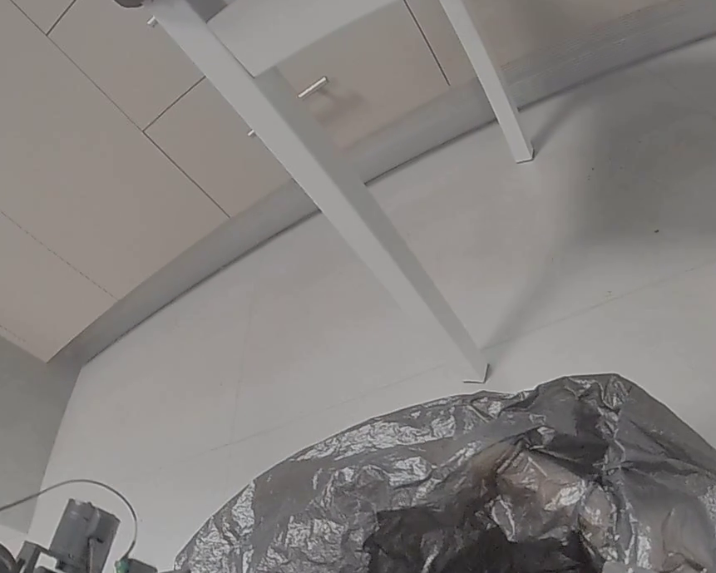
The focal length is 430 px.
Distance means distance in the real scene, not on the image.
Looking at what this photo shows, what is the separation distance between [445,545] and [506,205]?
0.519 m

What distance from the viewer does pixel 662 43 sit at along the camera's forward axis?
596 mm

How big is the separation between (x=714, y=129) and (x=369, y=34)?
494 mm

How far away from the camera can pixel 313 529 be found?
13.4cm

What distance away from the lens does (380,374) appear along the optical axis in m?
0.513

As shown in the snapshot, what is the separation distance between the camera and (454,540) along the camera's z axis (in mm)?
134

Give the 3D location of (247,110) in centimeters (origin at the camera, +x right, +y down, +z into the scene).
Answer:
(-6.4, -10.3, 24.3)

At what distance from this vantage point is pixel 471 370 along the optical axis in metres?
0.410

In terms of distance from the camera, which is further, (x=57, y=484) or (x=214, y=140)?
(x=57, y=484)

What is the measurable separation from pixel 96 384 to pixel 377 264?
1.052 m

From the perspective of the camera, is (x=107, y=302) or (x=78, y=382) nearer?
(x=107, y=302)

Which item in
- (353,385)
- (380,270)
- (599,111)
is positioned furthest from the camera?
(599,111)

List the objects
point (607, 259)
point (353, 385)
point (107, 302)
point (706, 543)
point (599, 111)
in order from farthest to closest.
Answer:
point (107, 302)
point (599, 111)
point (353, 385)
point (607, 259)
point (706, 543)

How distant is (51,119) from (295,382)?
0.612m

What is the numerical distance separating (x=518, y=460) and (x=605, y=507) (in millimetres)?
30

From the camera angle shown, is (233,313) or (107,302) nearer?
(233,313)

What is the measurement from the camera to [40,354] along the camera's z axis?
1.057m

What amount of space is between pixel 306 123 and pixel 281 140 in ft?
0.062

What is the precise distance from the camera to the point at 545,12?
55.2 cm

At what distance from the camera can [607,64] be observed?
637 millimetres

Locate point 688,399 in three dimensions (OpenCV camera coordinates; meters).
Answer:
(0.282, 0.087, 0.295)

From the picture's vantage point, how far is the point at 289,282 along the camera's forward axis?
2.518 ft

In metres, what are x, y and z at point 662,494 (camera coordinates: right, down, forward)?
(0.082, 0.053, 0.090)
